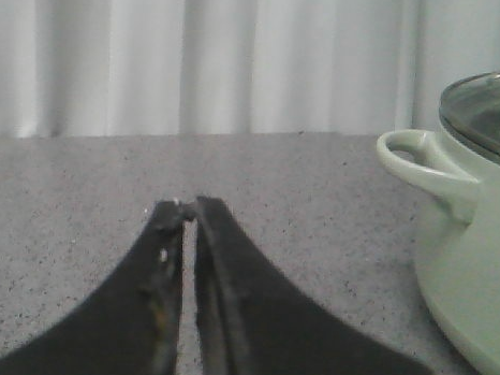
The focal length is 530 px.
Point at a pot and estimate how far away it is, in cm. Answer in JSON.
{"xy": [470, 164], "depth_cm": 28.0}
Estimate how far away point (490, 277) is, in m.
0.266
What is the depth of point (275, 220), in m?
0.483
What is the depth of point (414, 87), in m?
0.682
